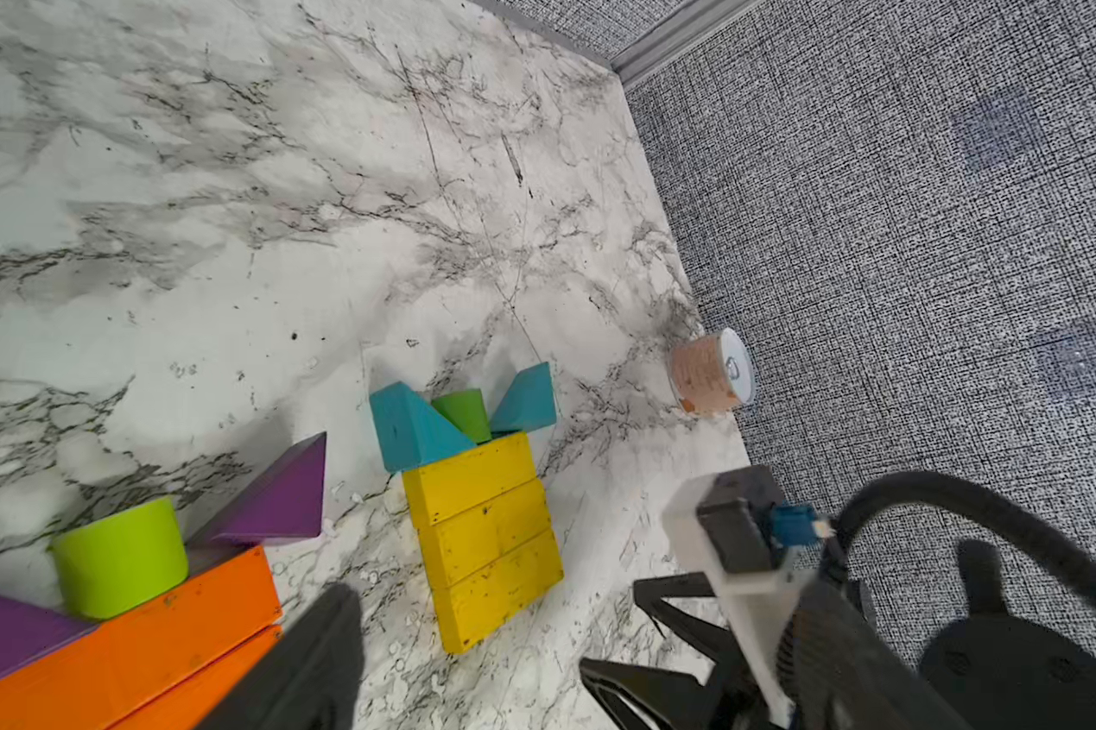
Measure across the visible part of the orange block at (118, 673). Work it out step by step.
Actual size ≈ 2.8 cm
Endpoints: (95, 630), (137, 708)
Size in pixels = √((137 − 95)² + (708 − 630)²) = 89 px
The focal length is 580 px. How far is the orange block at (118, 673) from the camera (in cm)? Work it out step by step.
Depth = focal length × actual size / size in pixels = 580 × 2.8 / 89 = 18.2 cm
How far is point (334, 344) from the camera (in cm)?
30.1
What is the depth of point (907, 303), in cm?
62.3
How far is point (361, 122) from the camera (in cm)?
36.2
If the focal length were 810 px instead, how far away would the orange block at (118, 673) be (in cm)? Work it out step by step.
Depth = focal length × actual size / size in pixels = 810 × 2.8 / 89 = 25.5 cm
